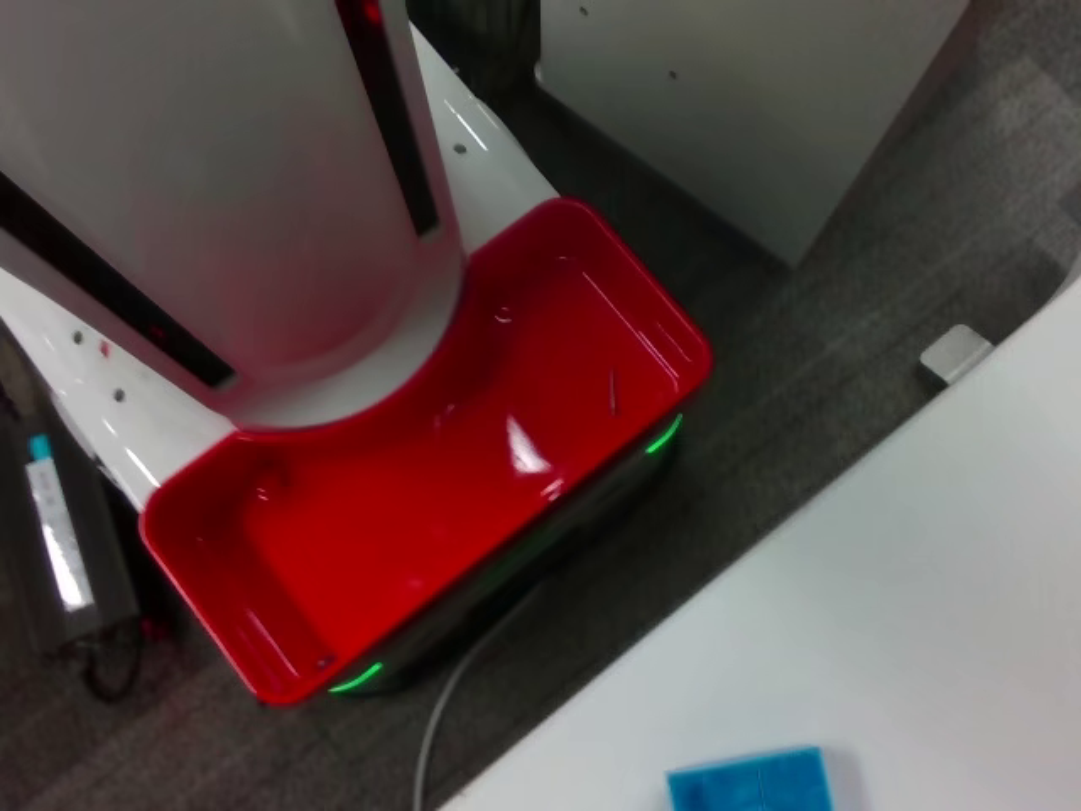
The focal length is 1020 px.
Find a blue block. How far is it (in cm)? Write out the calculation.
Pixel: (752, 783)
Endpoints: (668, 778), (828, 778)
Size in pixels = 828 - 668 = 160 px
True size ≈ 3.2 cm
Distance from the camera = focal length × true size / size in pixels = 1020 × 3.2 / 160 = 20.4 cm
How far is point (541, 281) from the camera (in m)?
0.749
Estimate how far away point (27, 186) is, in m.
0.379
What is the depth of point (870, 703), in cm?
21.5
